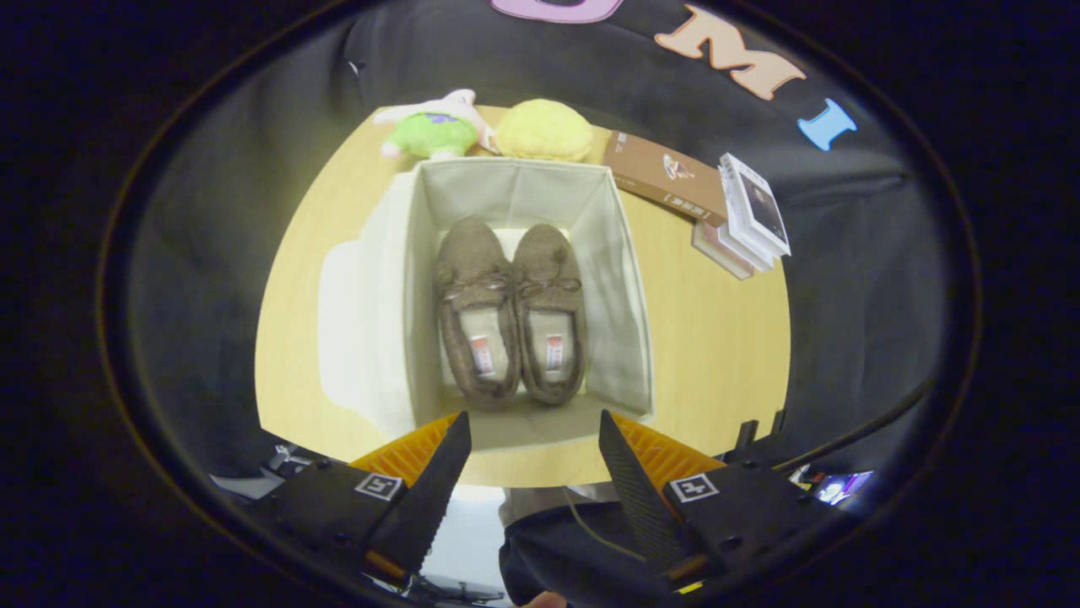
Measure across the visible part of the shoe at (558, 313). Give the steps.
Real span ≈ 7.2 cm
Edge pixels: (517, 317), (584, 311)
Span in pixels = sqrt((584 - 517)^2 + (317 - 311)^2) = 67 px
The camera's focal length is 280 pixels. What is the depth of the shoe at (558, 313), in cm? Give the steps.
Depth = focal length * real span / span in pixels = 280 * 7.2 / 67 = 30.1 cm
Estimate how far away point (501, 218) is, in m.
0.323
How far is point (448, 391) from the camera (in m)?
0.316
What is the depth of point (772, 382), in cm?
47.9
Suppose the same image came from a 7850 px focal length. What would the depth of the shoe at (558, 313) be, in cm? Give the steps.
Depth = focal length * real span / span in pixels = 7850 * 7.2 / 67 = 843.6 cm
